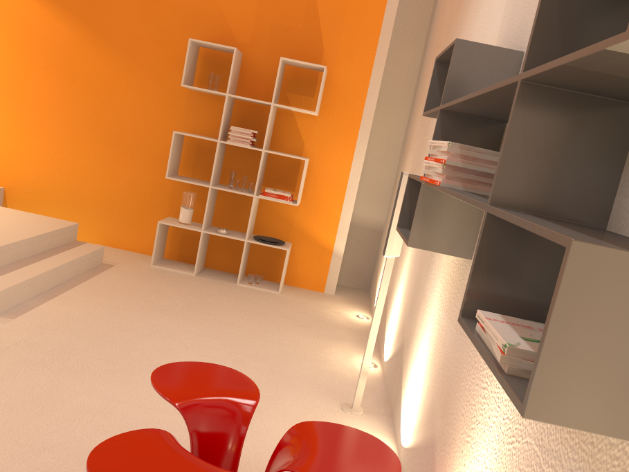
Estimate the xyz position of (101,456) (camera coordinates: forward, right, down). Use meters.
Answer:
(1.62, -0.57, 0.59)

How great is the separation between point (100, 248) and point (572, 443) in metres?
4.50

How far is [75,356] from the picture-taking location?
327cm

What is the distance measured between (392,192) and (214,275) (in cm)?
185

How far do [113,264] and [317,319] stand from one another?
1.85 meters

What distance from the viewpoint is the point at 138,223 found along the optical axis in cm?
580

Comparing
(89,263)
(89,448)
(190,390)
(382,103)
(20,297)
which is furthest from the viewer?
(382,103)

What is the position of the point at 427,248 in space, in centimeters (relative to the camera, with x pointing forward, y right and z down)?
(237, 43, 5)

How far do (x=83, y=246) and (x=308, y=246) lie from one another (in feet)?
6.54

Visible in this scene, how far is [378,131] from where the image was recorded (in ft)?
19.9

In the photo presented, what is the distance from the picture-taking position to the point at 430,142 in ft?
7.10

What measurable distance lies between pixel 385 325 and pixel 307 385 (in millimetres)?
1033

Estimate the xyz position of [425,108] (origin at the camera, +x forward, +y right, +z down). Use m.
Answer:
(2.75, 0.50, -0.57)

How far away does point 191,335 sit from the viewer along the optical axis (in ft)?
13.0

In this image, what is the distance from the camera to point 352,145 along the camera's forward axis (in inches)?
221

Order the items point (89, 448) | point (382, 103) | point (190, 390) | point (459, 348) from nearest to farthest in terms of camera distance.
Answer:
point (190, 390)
point (459, 348)
point (89, 448)
point (382, 103)

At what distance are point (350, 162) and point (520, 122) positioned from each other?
172 inches

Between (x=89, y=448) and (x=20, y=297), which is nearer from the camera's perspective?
(x=89, y=448)

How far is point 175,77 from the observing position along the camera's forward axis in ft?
18.3

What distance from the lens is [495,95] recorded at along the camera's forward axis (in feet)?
5.19

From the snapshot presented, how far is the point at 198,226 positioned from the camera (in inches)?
218

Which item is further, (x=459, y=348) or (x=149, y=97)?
(x=149, y=97)
